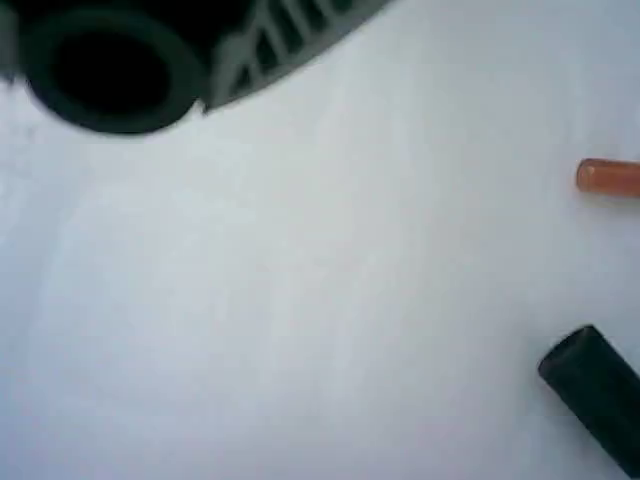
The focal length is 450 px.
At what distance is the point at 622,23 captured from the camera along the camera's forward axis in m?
0.218

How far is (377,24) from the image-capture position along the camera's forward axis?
0.732 feet

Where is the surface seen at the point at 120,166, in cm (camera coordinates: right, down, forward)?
(-10.4, -3.6, 24.5)

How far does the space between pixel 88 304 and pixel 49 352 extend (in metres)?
0.041

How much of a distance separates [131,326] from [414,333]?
0.163 metres

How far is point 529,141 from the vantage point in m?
0.232

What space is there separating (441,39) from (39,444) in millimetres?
334

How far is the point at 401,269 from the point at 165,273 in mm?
132

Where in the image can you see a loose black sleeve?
(594, 385)

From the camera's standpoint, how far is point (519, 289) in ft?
0.811

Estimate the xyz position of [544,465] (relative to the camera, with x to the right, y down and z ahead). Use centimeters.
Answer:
(13.4, 13.6, 26.5)

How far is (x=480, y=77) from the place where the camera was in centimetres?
22.7

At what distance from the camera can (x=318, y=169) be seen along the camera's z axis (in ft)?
0.788

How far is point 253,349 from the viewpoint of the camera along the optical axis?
0.265 metres

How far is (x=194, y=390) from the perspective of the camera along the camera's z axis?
0.897 feet
